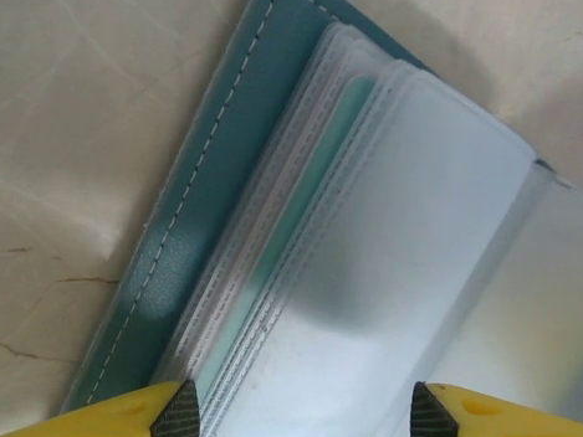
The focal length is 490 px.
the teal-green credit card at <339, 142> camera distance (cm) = 9.0
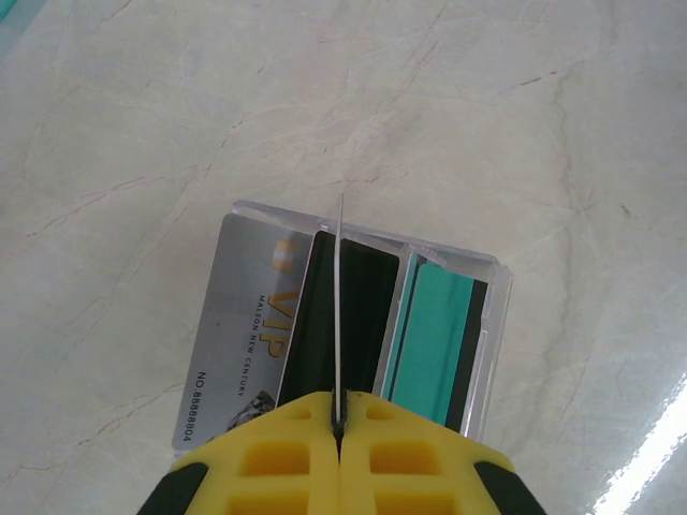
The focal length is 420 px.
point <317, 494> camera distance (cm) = 5.5
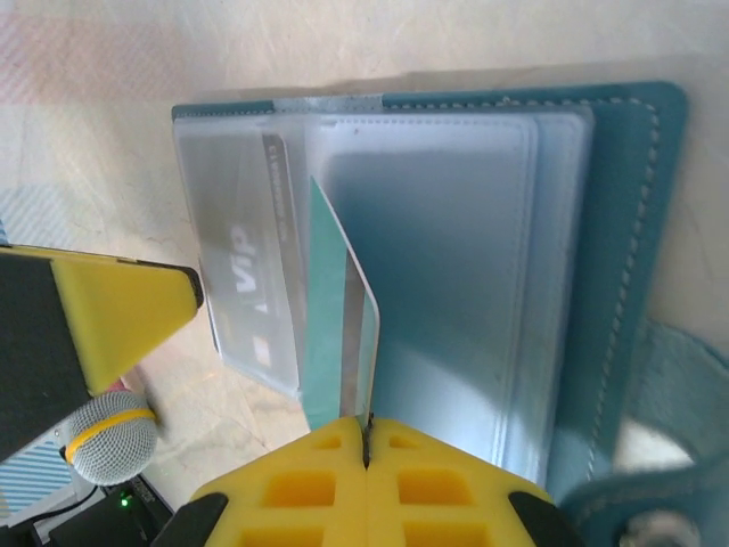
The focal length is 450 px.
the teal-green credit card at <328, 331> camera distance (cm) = 12.4
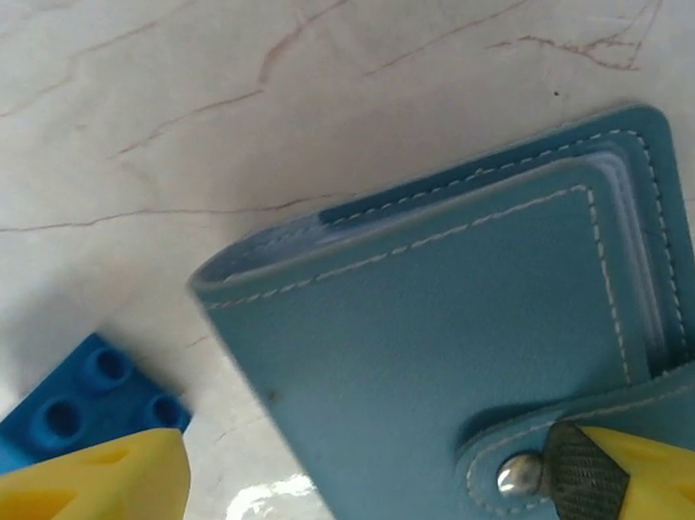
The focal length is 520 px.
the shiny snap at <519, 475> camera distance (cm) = 9.0
